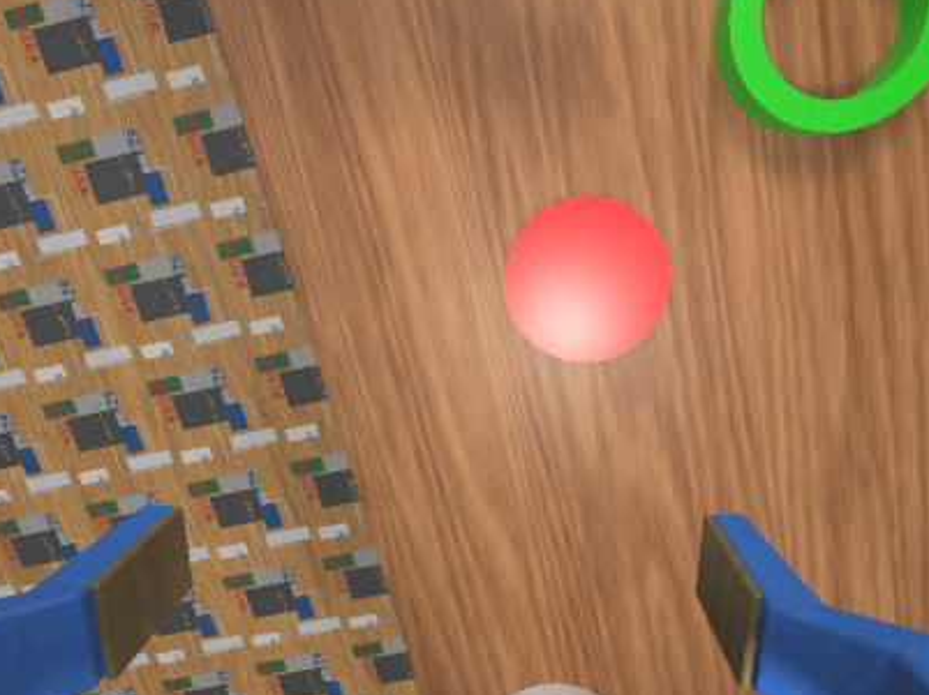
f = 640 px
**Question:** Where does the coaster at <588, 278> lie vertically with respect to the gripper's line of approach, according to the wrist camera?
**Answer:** 13 mm up

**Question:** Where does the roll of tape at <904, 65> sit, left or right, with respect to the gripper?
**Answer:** right

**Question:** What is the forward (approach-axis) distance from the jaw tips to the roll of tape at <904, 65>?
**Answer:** about 237 mm

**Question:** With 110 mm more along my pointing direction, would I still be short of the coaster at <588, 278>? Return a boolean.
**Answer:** true

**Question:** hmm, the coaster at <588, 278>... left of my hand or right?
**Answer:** right

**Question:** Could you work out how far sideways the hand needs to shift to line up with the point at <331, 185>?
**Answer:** 84 mm to the left

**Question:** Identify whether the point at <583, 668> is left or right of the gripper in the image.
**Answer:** right

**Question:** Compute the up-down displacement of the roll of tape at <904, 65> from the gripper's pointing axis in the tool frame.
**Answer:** 114 mm up

